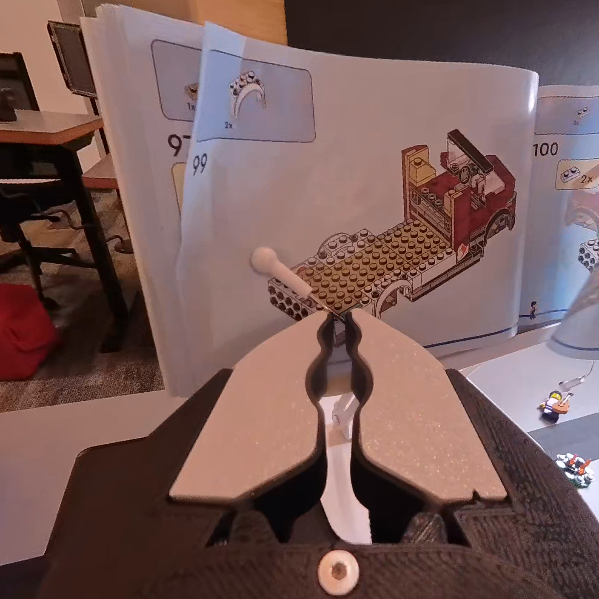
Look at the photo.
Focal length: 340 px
Which is further off, pixel 50,538 or the minifigure seen at 554,405?
The farther one is the minifigure seen at 554,405.
How far is the thin white ball-ended pin seen at 281,272 from where the picture was taken? Use centimetres.
Approximately 13.6 cm.
I need the actual distance from the thin white ball-ended pin seen at 281,272 to the minifigure seen at 554,405, not the on-screen one. Use centimetres.
Best guess: 37.2 cm.
From where the camera stands, is pixel 169,320 or pixel 568,24 closer?
Pixel 169,320 is in front.
need distance pixel 130,589 to the upright instruction booklet seen at 352,159
Use centimetres.
Best guess: 13.9 cm.
Compute the depth of the upright instruction booklet seen at 352,159 in camera coordinates. Use centimetres.
The depth is 13.9 cm.
I'd like the distance from the camera to pixel 235,223. Use centimetres.
Around 13.0 cm.
